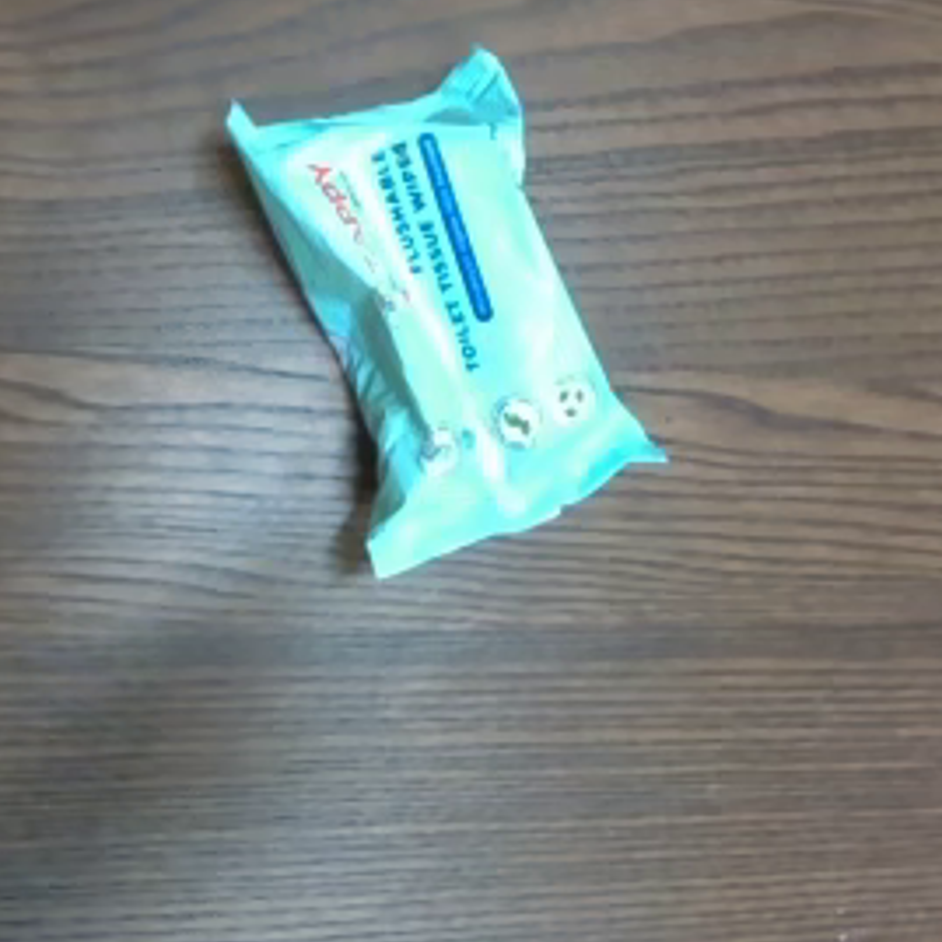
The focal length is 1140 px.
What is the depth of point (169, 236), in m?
0.304
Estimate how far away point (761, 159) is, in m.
0.350
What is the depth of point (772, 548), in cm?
33.4
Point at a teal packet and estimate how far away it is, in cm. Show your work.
Position in the image: (506, 432)
Opposite edges: (386, 107), (524, 526)
Size in pixels = sqrt((524 - 386)^2 + (526 - 107)^2) = 441 px
Real size: about 11.3 cm
Distance = focal length * real size / size in pixels = 1140 * 11.3 / 441 = 29.2 cm
